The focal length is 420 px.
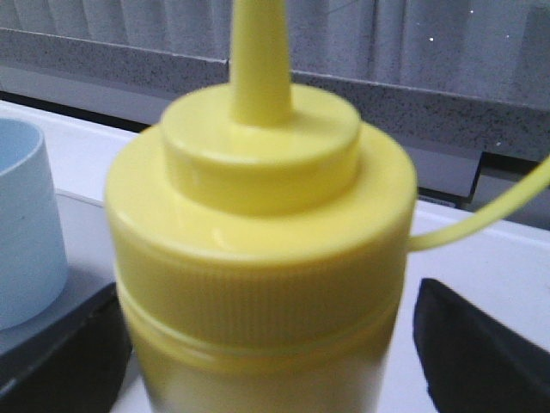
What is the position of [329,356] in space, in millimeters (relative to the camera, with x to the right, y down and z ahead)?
(10, 29, 78)

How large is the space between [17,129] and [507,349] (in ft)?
0.732

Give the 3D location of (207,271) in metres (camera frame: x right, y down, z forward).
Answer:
(-0.010, 0.011, 0.065)

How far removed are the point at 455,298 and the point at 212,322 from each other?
0.062 meters

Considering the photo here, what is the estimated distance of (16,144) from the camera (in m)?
0.213

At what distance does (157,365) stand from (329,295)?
1.58 inches

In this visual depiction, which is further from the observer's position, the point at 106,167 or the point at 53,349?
the point at 106,167

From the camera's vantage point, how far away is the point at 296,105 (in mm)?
85

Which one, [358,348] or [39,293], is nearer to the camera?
[358,348]

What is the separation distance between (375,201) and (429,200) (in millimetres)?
318

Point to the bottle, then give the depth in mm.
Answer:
(258,250), 65 mm

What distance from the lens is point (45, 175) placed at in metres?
0.190

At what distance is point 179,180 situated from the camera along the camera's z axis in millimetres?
75

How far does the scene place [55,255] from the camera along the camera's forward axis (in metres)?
0.206

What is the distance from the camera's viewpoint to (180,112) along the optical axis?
3.32 inches

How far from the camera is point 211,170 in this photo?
0.229 ft

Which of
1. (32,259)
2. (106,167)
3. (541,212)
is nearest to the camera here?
(32,259)

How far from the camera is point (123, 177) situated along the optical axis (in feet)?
0.269
